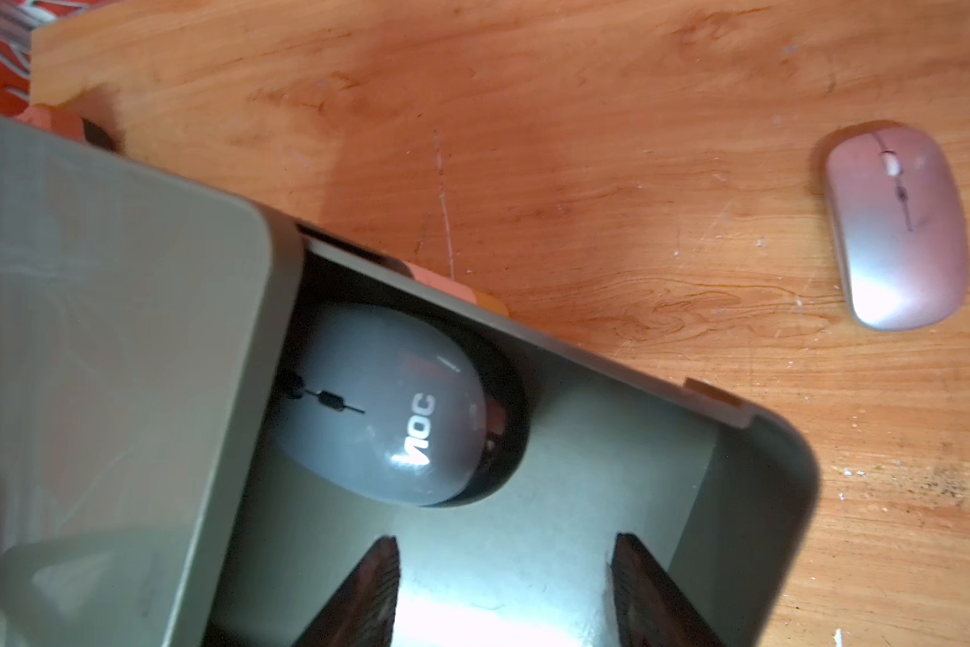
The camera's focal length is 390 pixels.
I need to move sideways to line up with the dark grey mouse at <386, 406>, and the move is 3.9 centimetres to the left.
Aligning the claw with the silver mouse at <897, 225> in the tool frame takes 21.8 centimetres to the right and 4.4 centimetres up.
The approach-axis offset between the TCP and the dark grey mouse at <386, 406> is 3.5 centimetres.
On the wrist cam picture, the dark grey mouse at <386, 406> is away from where the fingers aim, vertically, by 1.7 centimetres up.
